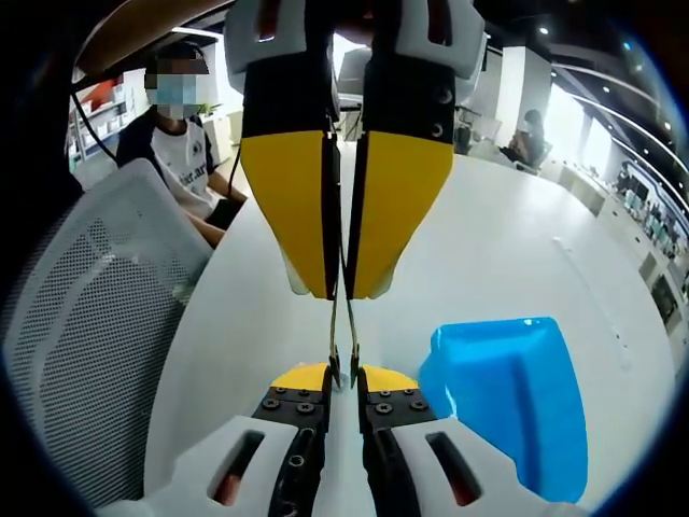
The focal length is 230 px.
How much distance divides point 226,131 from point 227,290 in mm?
3652

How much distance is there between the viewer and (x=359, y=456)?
0.109 m

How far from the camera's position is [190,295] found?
8.56 inches

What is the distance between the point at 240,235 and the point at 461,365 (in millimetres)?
287

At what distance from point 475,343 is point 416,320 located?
66 mm

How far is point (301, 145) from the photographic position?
1.82 inches

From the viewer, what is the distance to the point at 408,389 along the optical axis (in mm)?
78

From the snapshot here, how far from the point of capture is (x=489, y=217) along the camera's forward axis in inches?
13.20

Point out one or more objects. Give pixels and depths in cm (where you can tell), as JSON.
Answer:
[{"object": "tweezers", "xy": [353, 323]}, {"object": "blue container", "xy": [506, 400], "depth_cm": 12.6}]

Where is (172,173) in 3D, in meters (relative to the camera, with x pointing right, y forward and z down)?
(-0.515, 0.489, -0.264)

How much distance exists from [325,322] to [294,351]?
0.123 feet

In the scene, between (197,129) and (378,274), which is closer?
(378,274)

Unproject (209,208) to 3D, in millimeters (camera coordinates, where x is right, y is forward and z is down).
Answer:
(-469, 661, -187)

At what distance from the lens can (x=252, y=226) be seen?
0.950 feet

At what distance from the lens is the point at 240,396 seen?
13.5 centimetres

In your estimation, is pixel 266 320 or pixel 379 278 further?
pixel 266 320

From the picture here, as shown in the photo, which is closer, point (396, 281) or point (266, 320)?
point (266, 320)

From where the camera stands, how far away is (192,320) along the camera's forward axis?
17.8 centimetres
